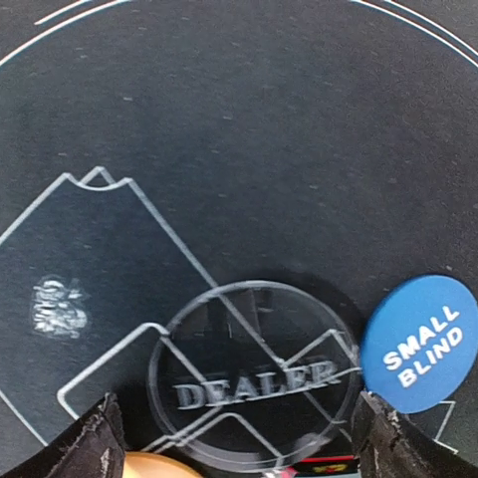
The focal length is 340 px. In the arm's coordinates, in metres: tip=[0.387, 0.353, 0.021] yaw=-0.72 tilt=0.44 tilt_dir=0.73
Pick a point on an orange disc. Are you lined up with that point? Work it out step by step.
Orange disc: at (155, 466)
Going straight down, the gripper lands at: (239, 413)
Gap right in the image ≈ -0.028 m
Gap up in the image ≈ -0.020 m
Image right, in the arm's axes = (cos(yaw), sin(yaw)) = (cos(-0.72), sin(-0.72)) = (0.752, -0.659)
Image up, in the arm's axes = (-sin(yaw), cos(yaw)) = (0.659, 0.752)
Move = gap right × image right + gap up × image up = -0.028 × (0.752, -0.659) + (-0.020) × (0.659, 0.752) = (-0.034, 0.003) m
Goal = tip + move = (0.387, 0.353) + (-0.034, 0.003) = (0.353, 0.356) m
Distance to move = √((-0.034)² + 0.003²) = 0.034 m
Lined up (within 0.02 m)? 0.034 ≥ 0.02, so no
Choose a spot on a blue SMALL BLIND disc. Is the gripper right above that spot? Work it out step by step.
Blue SMALL BLIND disc: at (420, 342)
Going straight down, the gripper lands at: (239, 413)
Gap right in the image ≈ 0.059 m
Gap up in the image ≈ 0.019 m
Image right, in the arm's axes = (cos(yaw), sin(yaw)) = (cos(-0.72), sin(-0.72)) = (0.752, -0.659)
Image up, in the arm's axes = (-sin(yaw), cos(yaw)) = (0.659, 0.752)
Move = gap right × image right + gap up × image up = 0.059 × (0.752, -0.659) + 0.019 × (0.659, 0.752) = (0.057, -0.025) m
Goal = tip + move = (0.387, 0.353) + (0.057, -0.025) = (0.444, 0.328) m
Distance to move = √(0.057² + (-0.025)²) = 0.062 m
Lined up (within 0.02 m)? 0.062 ≥ 0.02, so no
